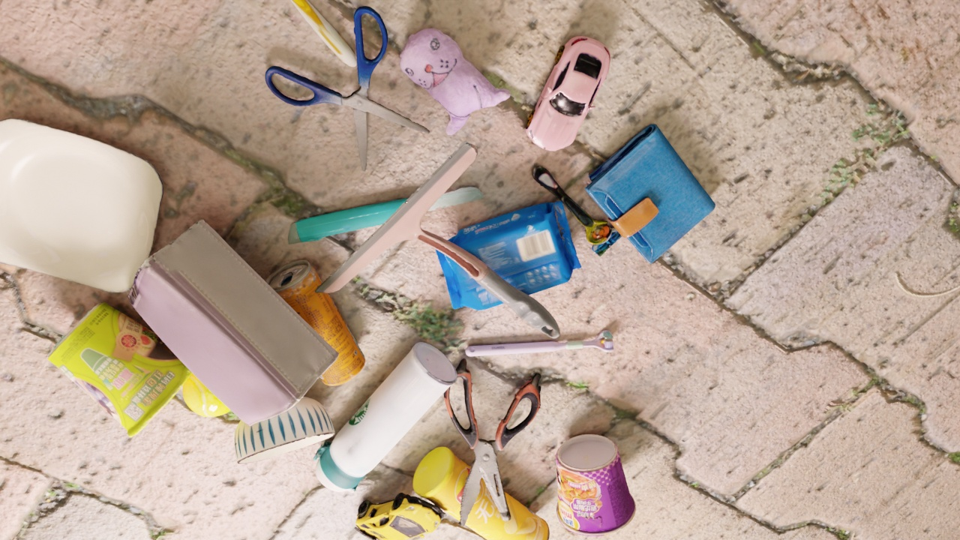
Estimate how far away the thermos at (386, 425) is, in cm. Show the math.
Opposite edges: (443, 354), (324, 486)
Actual size parallel to the image plane ≈ 22.3 cm
Size in pixels = √((443 - 324)² + (486 - 354)²) = 178 px
Focal length ≈ 690 px
Depth = focal length × actual size / size in pixels = 690 × 22.3 / 178 = 86.4 cm
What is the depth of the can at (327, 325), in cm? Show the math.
Opposite edges: (284, 264), (348, 381)
Actual size parallel to the image plane ≈ 15.2 cm
Size in pixels = √((348 - 284)² + (381 - 264)²) = 133 px
Depth = focal length × actual size / size in pixels = 690 × 15.2 / 133 = 78.9 cm
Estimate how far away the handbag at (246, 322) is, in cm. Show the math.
Opposite edges: (154, 253), (300, 398)
Actual size parallel to the image plane ≈ 21.6 cm
Size in pixels = √((300 - 154)² + (398 - 253)²) = 206 px
Depth = focal length × actual size / size in pixels = 690 × 21.6 / 206 = 72.3 cm
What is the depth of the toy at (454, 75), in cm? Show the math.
Opposite edges: (420, 30), (477, 110)
Actual size parallel to the image plane ≈ 9.8 cm
Size in pixels = √((477 - 420)² + (110 - 30)²) = 98 px
Depth = focal length × actual size / size in pixels = 690 × 9.8 / 98 = 69.0 cm
